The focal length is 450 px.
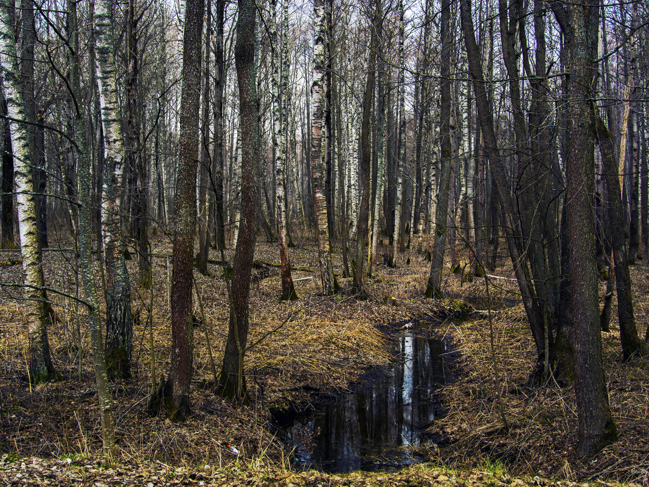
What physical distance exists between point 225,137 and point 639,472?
2161cm

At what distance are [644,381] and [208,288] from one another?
9633 mm

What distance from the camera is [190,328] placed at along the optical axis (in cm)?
515

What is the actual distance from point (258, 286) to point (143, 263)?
3164 millimetres

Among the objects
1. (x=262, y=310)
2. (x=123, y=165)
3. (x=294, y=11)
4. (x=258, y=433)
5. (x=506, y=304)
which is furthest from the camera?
(x=294, y=11)

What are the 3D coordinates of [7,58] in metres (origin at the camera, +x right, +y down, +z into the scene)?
(-4.02, -2.34, 5.66)

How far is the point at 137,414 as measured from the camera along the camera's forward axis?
5191 mm

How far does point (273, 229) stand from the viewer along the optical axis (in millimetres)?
28185

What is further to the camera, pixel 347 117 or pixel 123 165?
pixel 347 117

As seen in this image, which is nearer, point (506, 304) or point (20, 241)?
point (20, 241)

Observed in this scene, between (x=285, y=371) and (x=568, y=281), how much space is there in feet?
14.5

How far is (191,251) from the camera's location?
201 inches

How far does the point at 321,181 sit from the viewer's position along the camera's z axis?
11657 mm

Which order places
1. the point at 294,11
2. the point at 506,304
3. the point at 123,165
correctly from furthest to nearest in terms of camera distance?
the point at 294,11
the point at 506,304
the point at 123,165

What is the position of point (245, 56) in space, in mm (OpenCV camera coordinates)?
(-992, -2333, 5651)

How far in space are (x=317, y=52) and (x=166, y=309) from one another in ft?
23.5

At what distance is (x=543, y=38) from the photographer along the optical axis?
698 centimetres

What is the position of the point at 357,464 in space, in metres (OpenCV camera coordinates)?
(0.38, 2.54, 5.23)

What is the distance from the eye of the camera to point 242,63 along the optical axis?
5662 mm

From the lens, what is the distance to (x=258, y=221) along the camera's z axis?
2580 centimetres

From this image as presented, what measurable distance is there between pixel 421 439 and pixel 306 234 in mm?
21171

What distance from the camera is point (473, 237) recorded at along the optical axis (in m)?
19.6

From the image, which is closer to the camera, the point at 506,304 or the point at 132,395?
the point at 132,395
